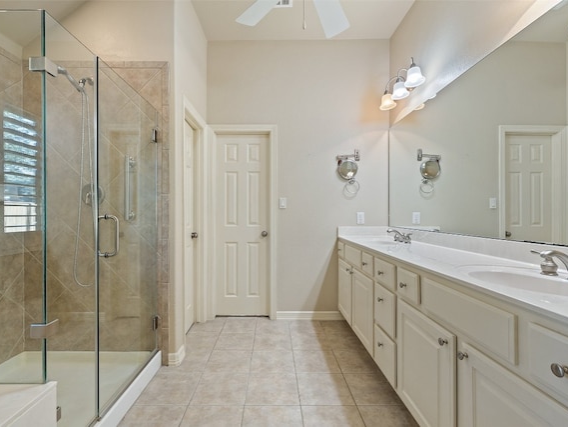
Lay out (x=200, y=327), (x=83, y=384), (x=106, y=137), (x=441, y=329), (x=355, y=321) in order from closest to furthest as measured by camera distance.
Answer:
(x=441, y=329) → (x=83, y=384) → (x=106, y=137) → (x=355, y=321) → (x=200, y=327)

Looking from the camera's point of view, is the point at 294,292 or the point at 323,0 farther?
the point at 294,292

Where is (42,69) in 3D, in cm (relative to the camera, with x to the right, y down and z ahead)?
(-113, -67, 131)

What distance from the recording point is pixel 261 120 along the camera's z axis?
2855mm

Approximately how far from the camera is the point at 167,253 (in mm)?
2050

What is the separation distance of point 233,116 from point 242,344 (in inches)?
86.9

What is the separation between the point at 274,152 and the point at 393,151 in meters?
1.24

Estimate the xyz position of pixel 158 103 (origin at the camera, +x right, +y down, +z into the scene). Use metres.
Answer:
(-0.94, -0.82, 2.06)

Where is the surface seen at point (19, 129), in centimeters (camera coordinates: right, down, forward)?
(-180, -57, 191)

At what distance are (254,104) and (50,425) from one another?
107 inches

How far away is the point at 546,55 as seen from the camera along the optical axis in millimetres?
1208

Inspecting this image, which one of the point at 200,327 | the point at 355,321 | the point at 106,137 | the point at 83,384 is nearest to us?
the point at 83,384

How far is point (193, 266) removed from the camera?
276 centimetres

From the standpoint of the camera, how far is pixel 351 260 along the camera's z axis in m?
2.33

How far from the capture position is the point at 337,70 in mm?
2856

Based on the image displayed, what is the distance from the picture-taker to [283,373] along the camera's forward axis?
1.90m

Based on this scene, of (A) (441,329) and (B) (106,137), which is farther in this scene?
(B) (106,137)

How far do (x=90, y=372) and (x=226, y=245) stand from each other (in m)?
1.60

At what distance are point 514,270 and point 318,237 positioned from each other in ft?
5.94

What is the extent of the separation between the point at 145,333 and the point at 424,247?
2130mm

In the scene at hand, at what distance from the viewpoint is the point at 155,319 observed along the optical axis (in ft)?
6.60

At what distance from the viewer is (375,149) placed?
2.85m

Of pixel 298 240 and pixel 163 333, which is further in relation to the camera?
pixel 298 240
